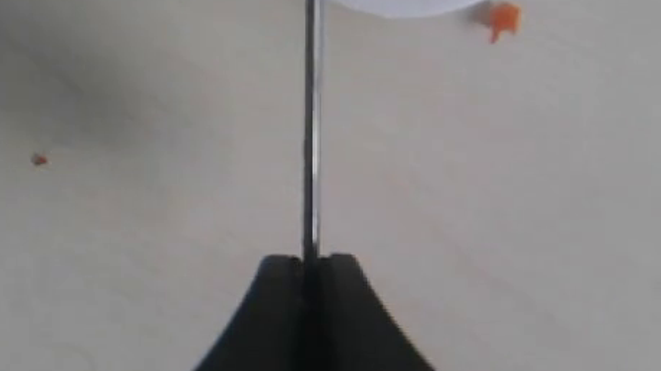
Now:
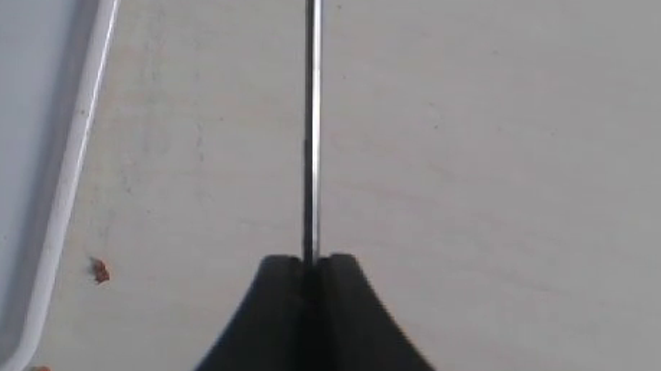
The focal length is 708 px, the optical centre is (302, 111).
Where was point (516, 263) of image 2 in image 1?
out of view
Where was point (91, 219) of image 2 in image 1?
out of view
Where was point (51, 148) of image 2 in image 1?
out of view
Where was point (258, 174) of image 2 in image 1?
out of view
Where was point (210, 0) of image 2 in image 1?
out of view
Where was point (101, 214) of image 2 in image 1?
out of view
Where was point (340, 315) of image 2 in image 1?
on the gripper
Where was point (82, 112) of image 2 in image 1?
out of view
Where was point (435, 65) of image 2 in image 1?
out of view
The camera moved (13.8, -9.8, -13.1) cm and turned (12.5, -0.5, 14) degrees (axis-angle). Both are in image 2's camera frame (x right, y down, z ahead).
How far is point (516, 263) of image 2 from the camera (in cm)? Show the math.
In image 1: out of view, so can't triangulate
Depth by eye: about 24.7 cm
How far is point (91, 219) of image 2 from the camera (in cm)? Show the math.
In image 1: out of view, so can't triangulate
Depth by eye: about 26.8 cm
